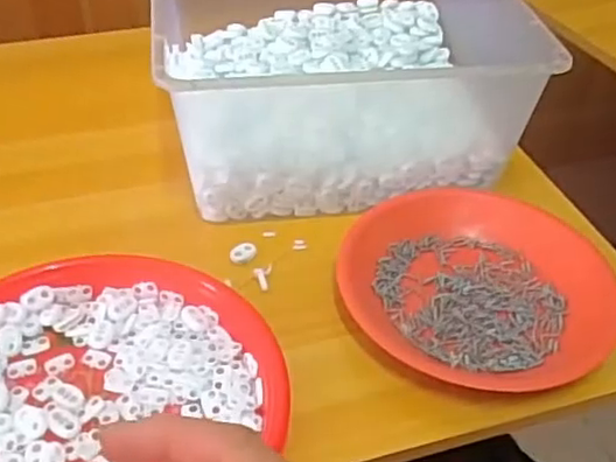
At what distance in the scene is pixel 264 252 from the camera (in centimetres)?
57.3

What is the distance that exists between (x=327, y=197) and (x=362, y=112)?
0.325ft

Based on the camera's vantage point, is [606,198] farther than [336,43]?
Yes

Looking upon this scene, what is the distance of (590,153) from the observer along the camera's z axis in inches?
59.95

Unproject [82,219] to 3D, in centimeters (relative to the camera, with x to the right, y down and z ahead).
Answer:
(-19.4, -1.0, 63.6)

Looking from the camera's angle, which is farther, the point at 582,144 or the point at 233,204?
the point at 582,144

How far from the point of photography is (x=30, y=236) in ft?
2.029

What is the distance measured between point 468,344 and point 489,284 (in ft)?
0.207

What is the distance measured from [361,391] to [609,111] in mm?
1183

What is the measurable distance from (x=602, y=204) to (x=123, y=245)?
1202mm

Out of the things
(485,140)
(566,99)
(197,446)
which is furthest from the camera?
(566,99)

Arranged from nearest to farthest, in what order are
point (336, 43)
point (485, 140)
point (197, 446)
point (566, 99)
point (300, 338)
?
1. point (197, 446)
2. point (300, 338)
3. point (485, 140)
4. point (336, 43)
5. point (566, 99)

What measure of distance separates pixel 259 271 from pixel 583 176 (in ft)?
3.855

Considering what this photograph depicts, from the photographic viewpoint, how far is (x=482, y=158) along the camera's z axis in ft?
1.946

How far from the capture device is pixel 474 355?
19.67 inches

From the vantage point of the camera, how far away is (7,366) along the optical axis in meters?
0.475

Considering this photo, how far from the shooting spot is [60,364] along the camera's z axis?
0.482m

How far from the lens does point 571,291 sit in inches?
21.75

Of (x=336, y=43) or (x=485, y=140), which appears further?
(x=336, y=43)

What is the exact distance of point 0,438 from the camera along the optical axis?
1.432 ft

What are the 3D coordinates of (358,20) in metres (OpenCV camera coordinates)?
(0.049, -0.205, 0.722)

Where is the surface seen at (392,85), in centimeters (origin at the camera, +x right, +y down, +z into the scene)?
(7.5, -12.9, 66.1)

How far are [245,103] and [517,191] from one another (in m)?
0.250
